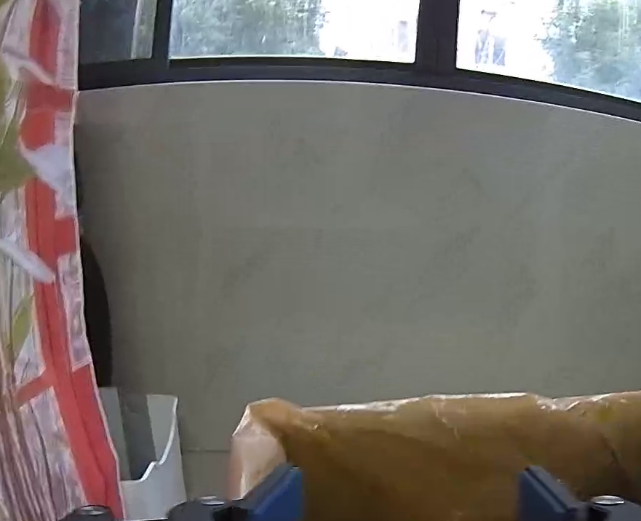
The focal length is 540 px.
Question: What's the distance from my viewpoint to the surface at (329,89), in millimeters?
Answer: 1276 mm

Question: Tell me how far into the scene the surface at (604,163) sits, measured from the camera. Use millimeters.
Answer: 1352 mm

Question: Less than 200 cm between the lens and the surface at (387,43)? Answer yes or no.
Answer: yes

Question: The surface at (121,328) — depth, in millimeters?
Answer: 1341 mm

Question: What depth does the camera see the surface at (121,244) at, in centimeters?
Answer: 130.3 cm

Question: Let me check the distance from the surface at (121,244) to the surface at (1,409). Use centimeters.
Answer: 87.2 cm

